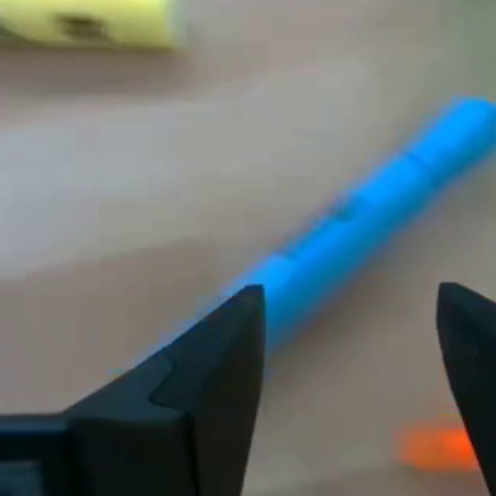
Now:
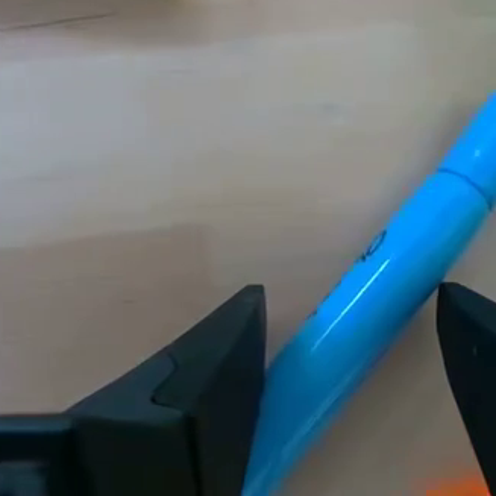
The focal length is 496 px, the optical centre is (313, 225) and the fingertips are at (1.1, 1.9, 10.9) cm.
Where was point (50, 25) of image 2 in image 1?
[71, 92]
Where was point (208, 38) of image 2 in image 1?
[198, 88]
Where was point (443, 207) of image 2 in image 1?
[401, 190]
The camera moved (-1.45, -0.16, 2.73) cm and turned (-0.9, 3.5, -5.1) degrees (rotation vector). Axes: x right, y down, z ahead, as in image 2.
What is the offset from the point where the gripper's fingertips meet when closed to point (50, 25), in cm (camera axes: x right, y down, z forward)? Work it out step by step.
Match in image 1: (71, 92)
Lens distortion: small
Without the rotation = (71, 92) rotated by (0.9, -3.5, 5.1) degrees = (45, 56)
Parallax in y = 56 - 25 = 31 px
Pixels from centre = 56 - 225 = -169 px
Depth = (focal length * move down - pixels from centre * move ahead) / parallax = (496 * (-0.16) - (-169) * 2.73) / 31 = (-79.36 - (-461.37)) / 31 = 382.01 / 31 = 12.3 cm
Right of the camera = (x - centre x) * depth / focal length = (50 - 313) * 12.3 / 496 = -6.5 cm
Down from the camera = (y - centre y) * depth / focal length = (25 - 225) * 12.3 / 496 = -5.0 cm
Offset = (right, down, depth) - fingertips = (-6.5, -5.0, 12.3) - (1.1, 1.9, 10.9) = (-7.6, -6.9, 1.4) cm
Would closing now pinch that exact spot? no
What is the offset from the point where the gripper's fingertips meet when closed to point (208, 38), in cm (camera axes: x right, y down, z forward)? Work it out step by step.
Match in image 1: (198, 88)
Lens distortion: small
Without the rotation = (198, 88) rotated by (0.9, -3.5, 5.1) degrees = (178, 66)
Parallax in x = 178 - 208 = -30 px
Pixels from centre = 178 - 313 = -135 px
Depth = (focal length * move right - pixels from centre * move ahead) / parallax = (496 * (-1.45) - (-135) * 2.73) / (-30) = (-719.2 - (-368.55)) / (-30) = -350.65 / (-30) = 11.7 cm
Right of the camera = (x - centre x) * depth / focal length = (208 - 313) * 11.7 / 496 = -2.5 cm
Down from the camera = (y - centre y) * depth / focal length = (38 - 225) * 11.7 / 496 = -4.4 cm
Offset = (right, down, depth) - fingertips = (-2.5, -4.4, 11.7) - (1.1, 1.9, 10.9) = (-3.6, -6.3, 0.8) cm
Would closing now pinch that exact spot? no
